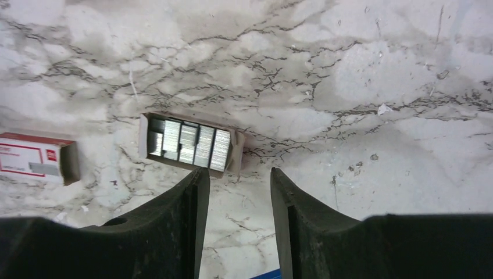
### I need to line up with the small red-and-white cardboard box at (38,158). How far sideways in cm?
It's 17.4 cm left.

### Let me know the depth of the small red-and-white cardboard box. Measure in cm.
It's roughly 21.4 cm from the lens.

